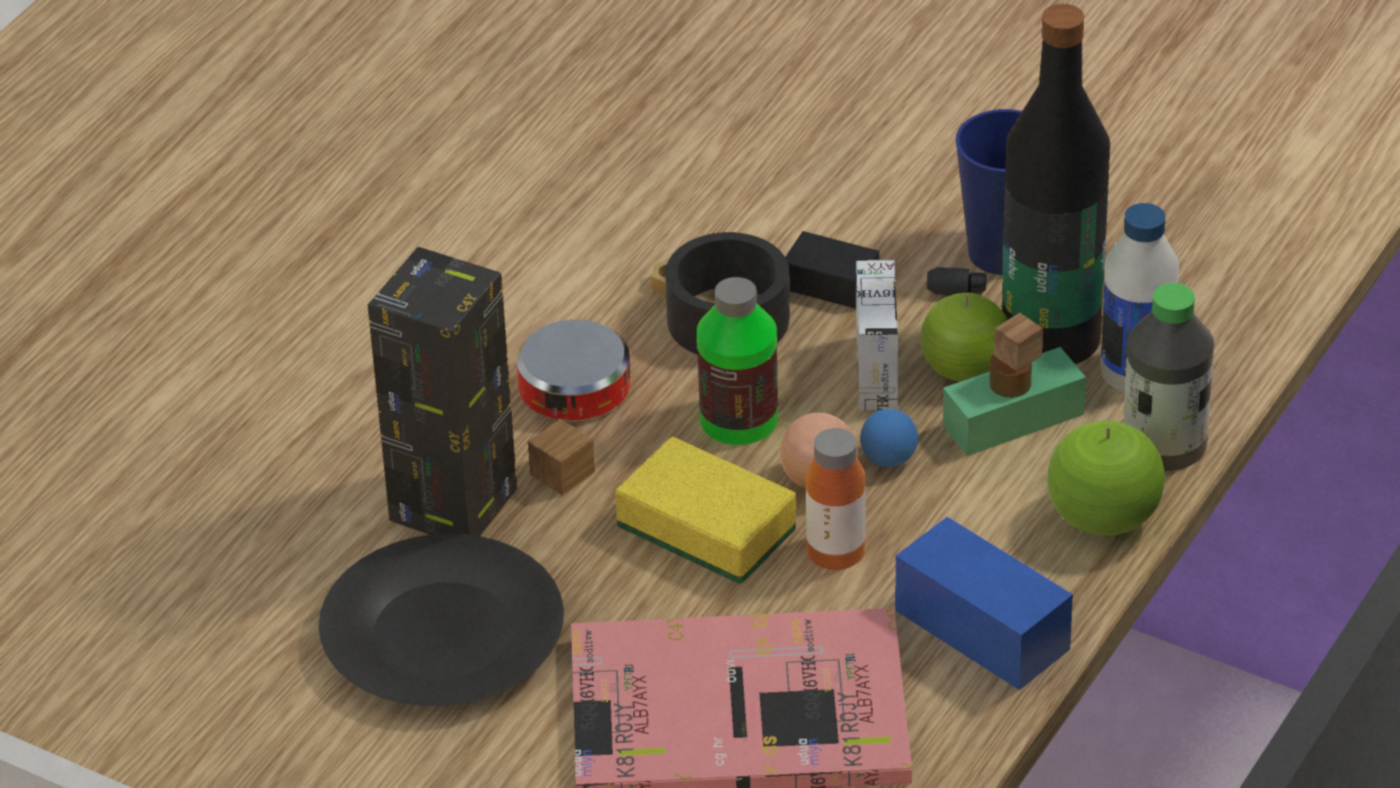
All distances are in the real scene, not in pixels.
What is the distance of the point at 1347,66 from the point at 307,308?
2.880 feet

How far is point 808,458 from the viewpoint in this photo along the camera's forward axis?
308.4cm

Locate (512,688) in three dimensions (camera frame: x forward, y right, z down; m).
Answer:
(2.978, -0.131, 0.206)

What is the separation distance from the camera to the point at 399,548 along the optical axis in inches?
120.65

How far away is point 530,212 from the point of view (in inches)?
132.75

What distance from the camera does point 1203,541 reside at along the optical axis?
4.139 m

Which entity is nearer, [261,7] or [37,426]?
[37,426]

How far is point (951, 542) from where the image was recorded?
2.999 metres

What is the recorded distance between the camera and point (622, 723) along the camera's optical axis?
293.0cm

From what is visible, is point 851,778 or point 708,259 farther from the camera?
point 708,259

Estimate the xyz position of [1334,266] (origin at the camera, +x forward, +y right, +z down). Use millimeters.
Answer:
(3297, 490, -99)

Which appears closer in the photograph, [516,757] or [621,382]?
[516,757]

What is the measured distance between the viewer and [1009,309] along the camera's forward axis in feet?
10.511

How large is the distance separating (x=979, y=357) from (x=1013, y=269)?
0.231 ft

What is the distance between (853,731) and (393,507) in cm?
40.1

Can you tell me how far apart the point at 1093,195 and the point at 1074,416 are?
6.74 inches

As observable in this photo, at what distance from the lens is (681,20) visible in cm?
355.7

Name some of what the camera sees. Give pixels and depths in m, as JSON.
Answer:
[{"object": "can", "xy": [573, 370], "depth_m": 3.175}]
